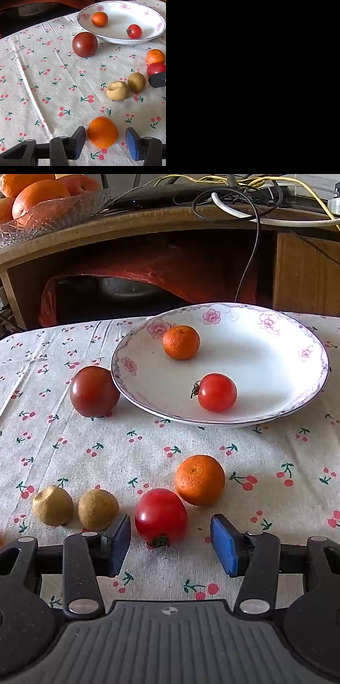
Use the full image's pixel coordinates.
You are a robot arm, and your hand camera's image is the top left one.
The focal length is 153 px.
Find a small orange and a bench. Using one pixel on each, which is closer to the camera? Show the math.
Small orange: at (102, 132), depth ≈ 14.6 cm
Bench: at (3, 67), depth ≈ 23.1 cm
Compare the depths: 14.6 < 23.1
Closer to the camera: small orange
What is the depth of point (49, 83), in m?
0.214
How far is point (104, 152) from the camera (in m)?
0.158
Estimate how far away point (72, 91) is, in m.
0.207
